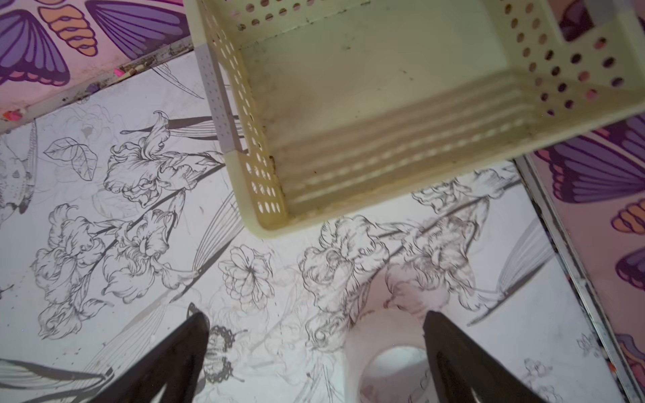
To line the gripper up with the box seen at (251, 195) in its own frame, it must move 0.7 inches up.
With respect to the gripper tips, the lateral displacement of the box seen at (251, 195) is 1.9 inches to the left.
The range from the camera to the box seen at (251, 195) is 6.4 inches.
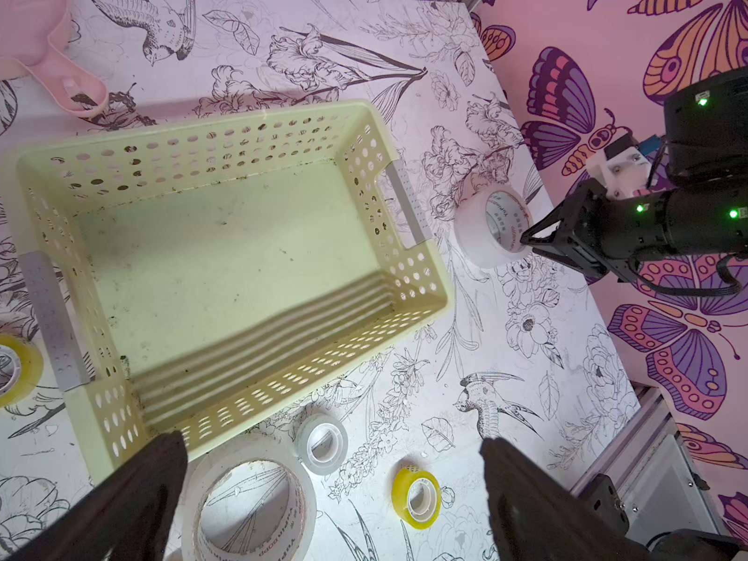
To line the gripper up with the storage box seen at (200, 154) in its own frame, it must move 2.1 inches up.
With respect to the gripper tips, the lateral displacement of the storage box seen at (200, 154) is 4.4 inches to the left.
The range from the camera to the storage box seen at (200, 154) is 10.6 inches.
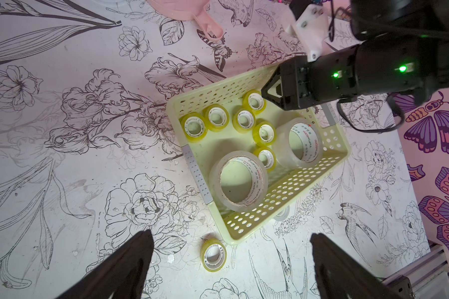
With respect to the gripper tips, the lateral displacement of the storage box seen at (272, 197) is 2.8 inches to the right.
The range from the camera to the storage box seen at (272, 197) is 11.8 inches.
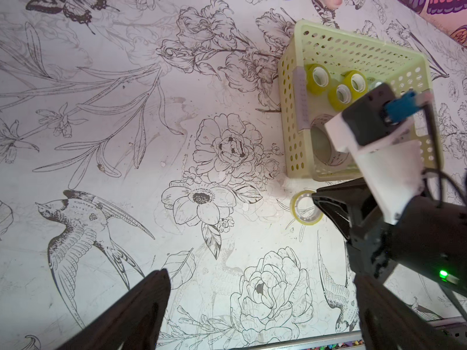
With respect to the gripper tips, the lateral displacement of the roll seen at (304, 207) is 2.9 inches to the right.
The range from the camera to the storage box seen at (289, 121) is 11.8 inches.
